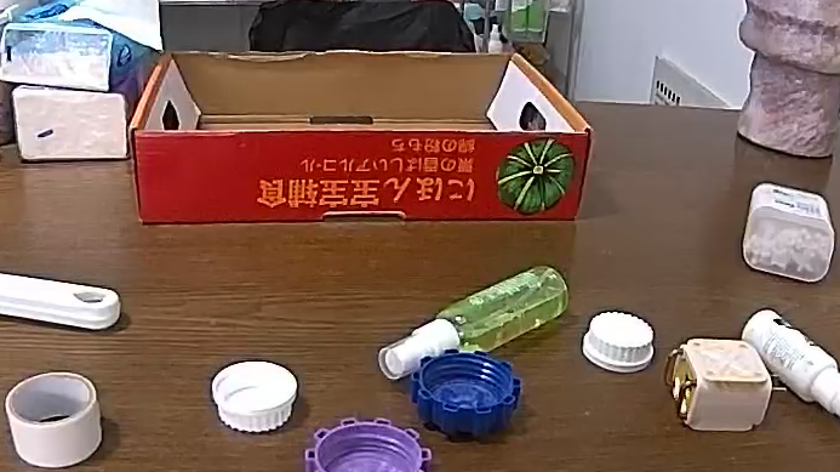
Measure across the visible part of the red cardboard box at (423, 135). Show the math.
Real span ≈ 33.1 cm
Edges: (132, 138), (590, 134)
Span in pixels = √((590 − 132)² + (138 − 134)²) = 458 px
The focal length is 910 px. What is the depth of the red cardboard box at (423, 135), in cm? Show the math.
Depth = focal length × real span ÷ span in pixels = 910 × 33.1 ÷ 458 = 65.8 cm
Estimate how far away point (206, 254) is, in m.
0.616
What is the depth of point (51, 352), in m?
0.503
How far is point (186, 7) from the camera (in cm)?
484.4
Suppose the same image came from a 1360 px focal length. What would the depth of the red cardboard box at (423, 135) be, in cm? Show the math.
Depth = focal length × real span ÷ span in pixels = 1360 × 33.1 ÷ 458 = 98.3 cm
